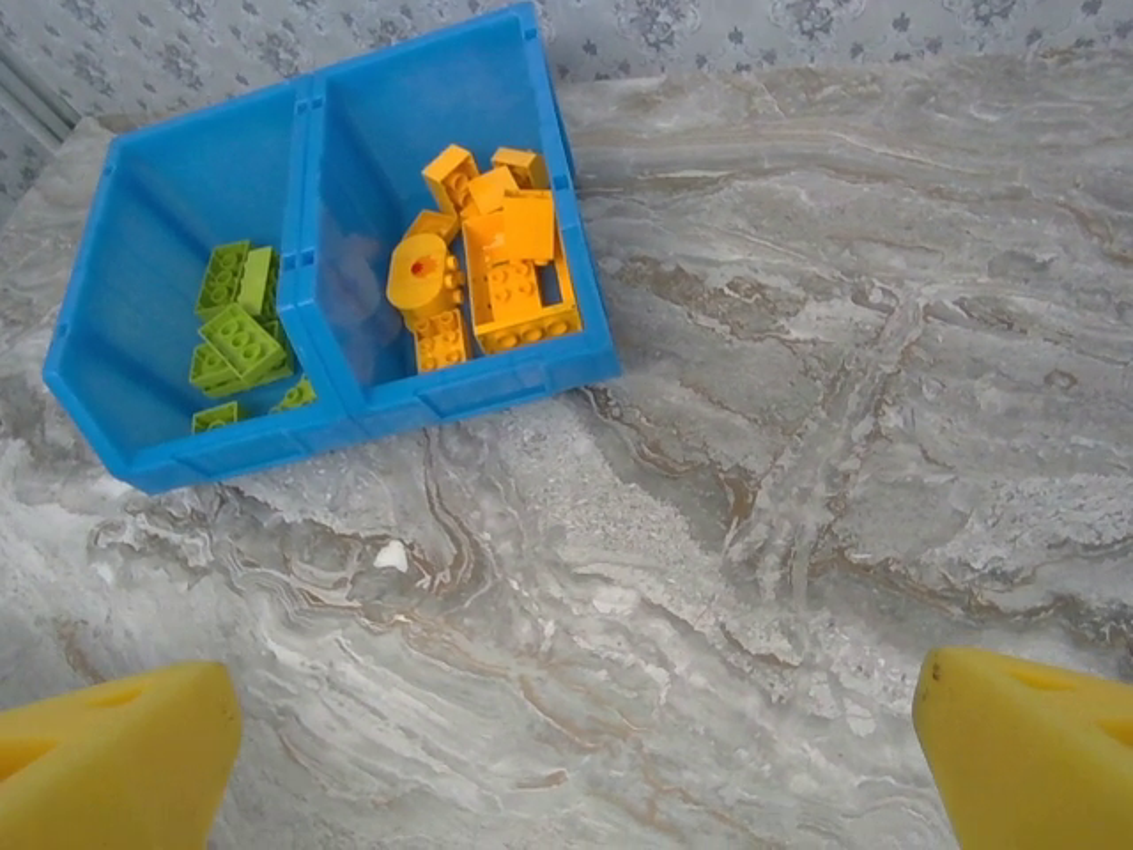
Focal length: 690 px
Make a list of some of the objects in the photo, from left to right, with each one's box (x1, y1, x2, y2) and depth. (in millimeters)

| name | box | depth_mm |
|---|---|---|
| blue plastic bin | [44, 4, 620, 492] | 407 |
| green toy brick | [189, 342, 243, 398] | 471 |
| green toy brick | [193, 402, 244, 434] | 451 |
| green toy brick | [195, 241, 251, 321] | 515 |
| green toy brick | [200, 305, 287, 386] | 450 |
| green toy brick | [235, 248, 278, 319] | 486 |
| green toy brick | [271, 377, 317, 413] | 455 |
| orange toy brick | [386, 232, 464, 333] | 446 |
| orange toy brick | [405, 209, 460, 244] | 491 |
| orange toy brick | [414, 308, 471, 372] | 434 |
| orange toy brick | [421, 145, 480, 216] | 472 |
| orange toy brick | [469, 168, 519, 214] | 475 |
| orange toy brick | [487, 260, 543, 324] | 438 |
| orange toy brick | [492, 147, 549, 189] | 477 |
| orange toy brick | [503, 189, 556, 264] | 434 |

